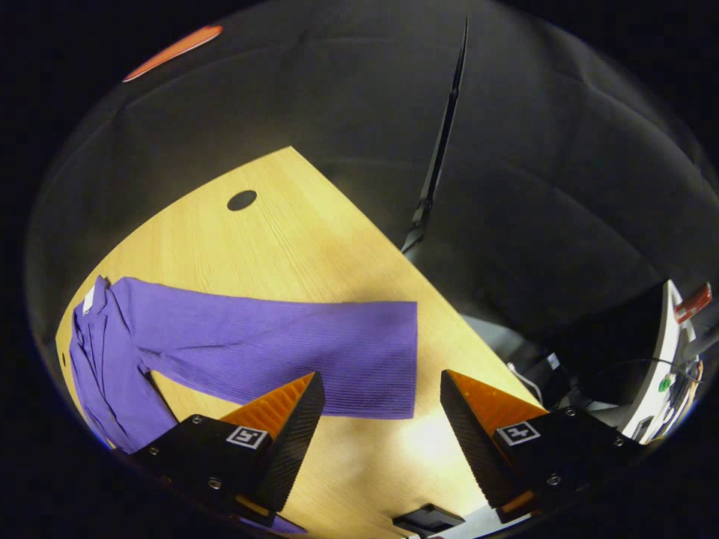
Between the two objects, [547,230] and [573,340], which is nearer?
[547,230]

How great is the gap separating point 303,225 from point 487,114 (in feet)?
1.71

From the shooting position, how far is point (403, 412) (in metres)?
0.17

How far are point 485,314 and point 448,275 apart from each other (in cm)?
23.9

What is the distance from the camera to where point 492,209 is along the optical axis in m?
0.58

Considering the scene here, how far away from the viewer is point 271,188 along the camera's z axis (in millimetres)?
370

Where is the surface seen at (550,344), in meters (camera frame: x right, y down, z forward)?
(0.700, 0.313, 0.637)

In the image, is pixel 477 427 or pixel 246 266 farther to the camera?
pixel 246 266

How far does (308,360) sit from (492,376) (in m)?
0.18

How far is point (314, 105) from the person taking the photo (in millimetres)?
367

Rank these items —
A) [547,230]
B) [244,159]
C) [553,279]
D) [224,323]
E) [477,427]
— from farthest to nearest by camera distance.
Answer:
1. [553,279]
2. [547,230]
3. [244,159]
4. [224,323]
5. [477,427]

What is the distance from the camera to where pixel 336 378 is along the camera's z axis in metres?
0.20

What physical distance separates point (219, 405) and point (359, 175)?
0.61m

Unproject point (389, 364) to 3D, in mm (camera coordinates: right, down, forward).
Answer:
(25, 97, 199)

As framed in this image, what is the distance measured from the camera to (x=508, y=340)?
2.676 ft

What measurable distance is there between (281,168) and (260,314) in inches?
12.77

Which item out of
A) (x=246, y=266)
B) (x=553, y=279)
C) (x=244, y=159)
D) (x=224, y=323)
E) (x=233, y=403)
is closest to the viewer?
(x=233, y=403)

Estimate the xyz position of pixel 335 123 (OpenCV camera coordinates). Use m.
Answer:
(-0.057, -0.357, 0.427)

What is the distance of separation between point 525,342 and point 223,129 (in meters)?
1.18

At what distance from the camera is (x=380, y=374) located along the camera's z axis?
195 millimetres

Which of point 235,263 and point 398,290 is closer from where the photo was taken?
point 398,290

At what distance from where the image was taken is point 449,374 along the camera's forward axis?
126mm

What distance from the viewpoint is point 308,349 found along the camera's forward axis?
213mm
